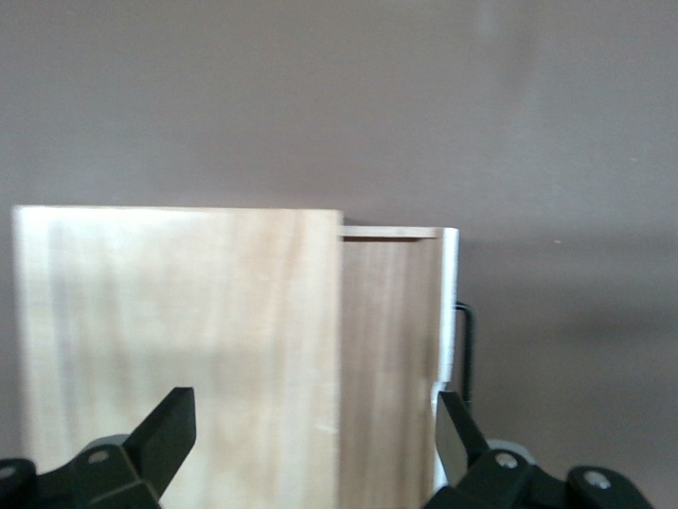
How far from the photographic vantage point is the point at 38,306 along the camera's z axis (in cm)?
32.9

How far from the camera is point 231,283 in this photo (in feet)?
1.10

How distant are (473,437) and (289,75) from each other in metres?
0.51

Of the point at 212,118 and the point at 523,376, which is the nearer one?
the point at 212,118

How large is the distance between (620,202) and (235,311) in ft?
1.76

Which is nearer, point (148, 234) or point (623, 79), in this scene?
point (148, 234)

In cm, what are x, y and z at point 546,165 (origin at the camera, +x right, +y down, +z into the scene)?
(27.6, -12.6, 55.3)

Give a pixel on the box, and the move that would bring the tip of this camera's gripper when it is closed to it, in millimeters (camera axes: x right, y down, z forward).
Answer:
(179, 340), offset (-124, 5, 173)

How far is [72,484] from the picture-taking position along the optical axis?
9.9 centimetres

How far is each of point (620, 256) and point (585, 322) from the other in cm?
10.5

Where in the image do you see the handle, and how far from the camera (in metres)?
(467, 340), 0.564 metres

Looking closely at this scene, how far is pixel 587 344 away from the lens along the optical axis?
57.5 cm

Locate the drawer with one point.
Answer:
[387,349]

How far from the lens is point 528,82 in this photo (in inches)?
21.43

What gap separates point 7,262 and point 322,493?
49.5 cm

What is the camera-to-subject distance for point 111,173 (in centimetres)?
52.7

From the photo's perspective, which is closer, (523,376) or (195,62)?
(195,62)

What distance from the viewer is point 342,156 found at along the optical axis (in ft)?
1.77

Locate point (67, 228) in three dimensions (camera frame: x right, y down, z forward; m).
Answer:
(-0.219, -0.024, 0.325)

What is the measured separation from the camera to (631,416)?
586mm
